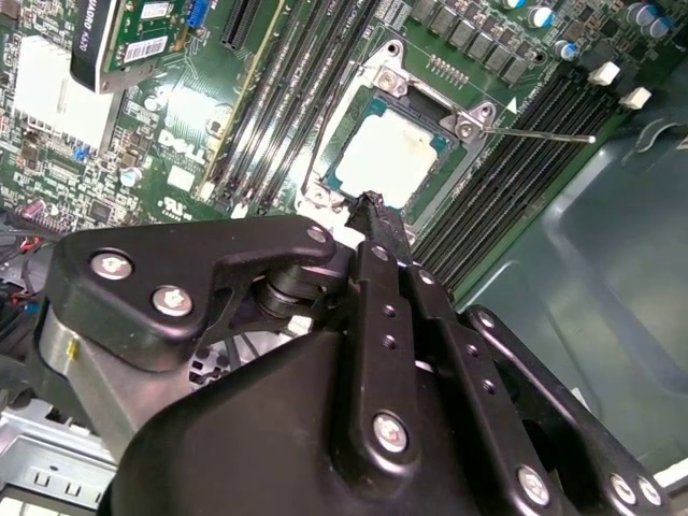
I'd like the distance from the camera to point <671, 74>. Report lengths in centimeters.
20.2 cm
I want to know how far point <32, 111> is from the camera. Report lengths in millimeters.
216 mm
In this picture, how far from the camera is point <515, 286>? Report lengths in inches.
9.4 in
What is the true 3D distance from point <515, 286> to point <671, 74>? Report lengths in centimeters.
12.6 cm
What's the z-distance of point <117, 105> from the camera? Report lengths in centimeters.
21.7 cm
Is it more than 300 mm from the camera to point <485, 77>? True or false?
False
